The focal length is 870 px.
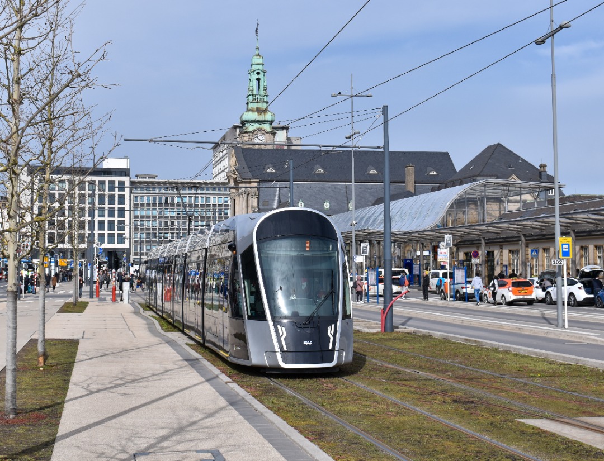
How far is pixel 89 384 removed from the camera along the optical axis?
43.5 ft

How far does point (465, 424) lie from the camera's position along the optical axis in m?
10.2

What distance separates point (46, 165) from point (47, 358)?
451cm

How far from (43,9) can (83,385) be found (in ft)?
18.4

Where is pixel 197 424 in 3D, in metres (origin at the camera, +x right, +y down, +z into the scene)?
(-1.18, 2.20, 9.77)

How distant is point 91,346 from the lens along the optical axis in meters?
20.2

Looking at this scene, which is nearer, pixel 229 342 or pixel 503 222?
pixel 229 342

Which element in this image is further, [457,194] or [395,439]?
[457,194]

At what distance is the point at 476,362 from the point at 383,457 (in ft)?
30.8

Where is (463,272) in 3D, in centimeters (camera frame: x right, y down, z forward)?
(981, 254, 5244)

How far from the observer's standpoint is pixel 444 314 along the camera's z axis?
1441 inches

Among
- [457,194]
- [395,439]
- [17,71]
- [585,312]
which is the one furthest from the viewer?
[457,194]

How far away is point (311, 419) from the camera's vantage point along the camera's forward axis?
10.6 m

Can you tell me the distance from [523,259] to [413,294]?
10.5 metres

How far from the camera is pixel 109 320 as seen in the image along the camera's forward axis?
30.8 m

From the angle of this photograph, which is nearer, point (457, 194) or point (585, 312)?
point (585, 312)

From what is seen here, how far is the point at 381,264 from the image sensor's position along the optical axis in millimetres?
79875

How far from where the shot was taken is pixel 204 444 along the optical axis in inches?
339

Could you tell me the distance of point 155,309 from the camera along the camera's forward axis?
37.2 metres

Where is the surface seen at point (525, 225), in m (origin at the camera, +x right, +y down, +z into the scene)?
(12.40, -0.28, 47.88)

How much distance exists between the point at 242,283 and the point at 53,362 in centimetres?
423

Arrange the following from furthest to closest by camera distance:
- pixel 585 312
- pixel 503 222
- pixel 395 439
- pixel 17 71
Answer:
1. pixel 503 222
2. pixel 585 312
3. pixel 17 71
4. pixel 395 439

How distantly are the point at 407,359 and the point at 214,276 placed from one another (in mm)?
4412
